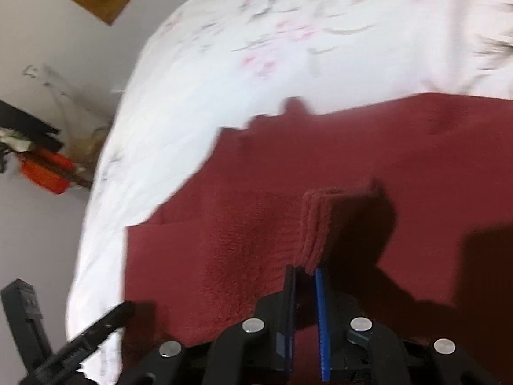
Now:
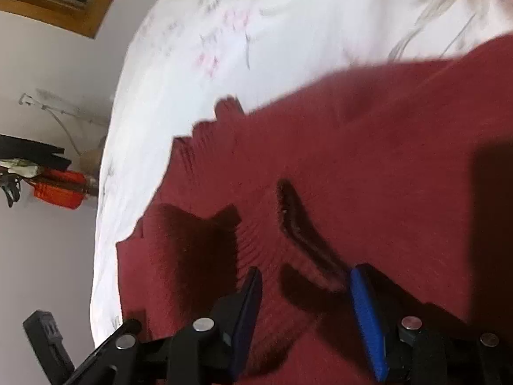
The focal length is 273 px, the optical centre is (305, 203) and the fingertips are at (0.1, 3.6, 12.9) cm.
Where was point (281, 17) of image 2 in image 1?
[350, 38]
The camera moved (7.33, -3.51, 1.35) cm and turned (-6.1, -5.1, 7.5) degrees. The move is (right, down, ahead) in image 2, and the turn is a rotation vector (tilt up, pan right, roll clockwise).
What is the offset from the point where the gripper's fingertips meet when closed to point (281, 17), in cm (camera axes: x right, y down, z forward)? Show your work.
Match in image 1: (350, 38)
Lens distortion: too large to triangulate
Depth ≈ 23.7 cm
Right of the camera ≈ -2.5 cm
Down from the camera ≈ -19.5 cm
Offset = (right, down, depth) - fingertips = (-2.5, -19.5, 23.7) - (0.1, 3.6, 12.9) = (-2.6, -23.1, 10.8) cm
Would closing now pinch that exact spot? no
